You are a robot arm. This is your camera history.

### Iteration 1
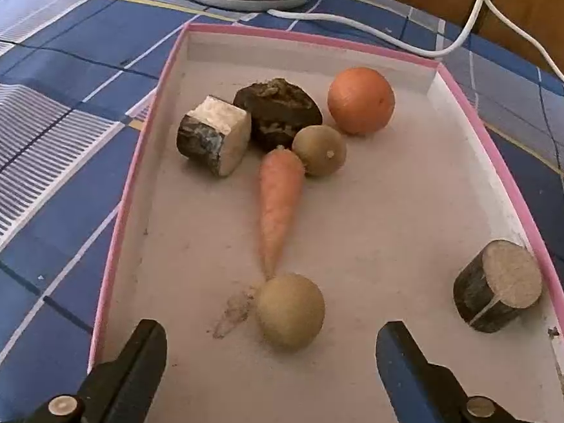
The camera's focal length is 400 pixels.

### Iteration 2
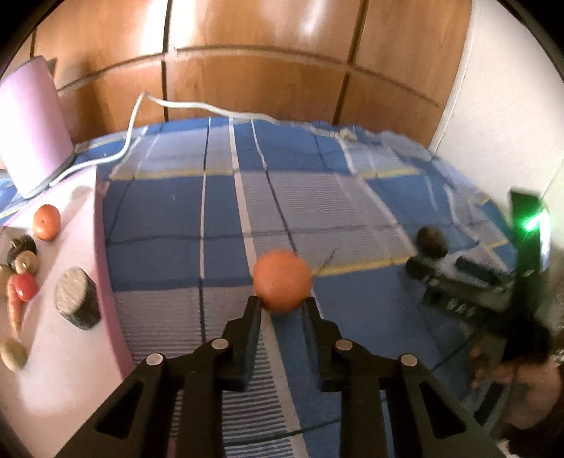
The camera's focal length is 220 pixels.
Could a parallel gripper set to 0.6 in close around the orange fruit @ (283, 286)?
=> no
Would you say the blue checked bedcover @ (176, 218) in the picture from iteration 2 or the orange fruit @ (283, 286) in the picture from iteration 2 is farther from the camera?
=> the blue checked bedcover
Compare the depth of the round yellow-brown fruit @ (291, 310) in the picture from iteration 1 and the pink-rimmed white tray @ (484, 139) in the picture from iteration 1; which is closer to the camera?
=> the round yellow-brown fruit
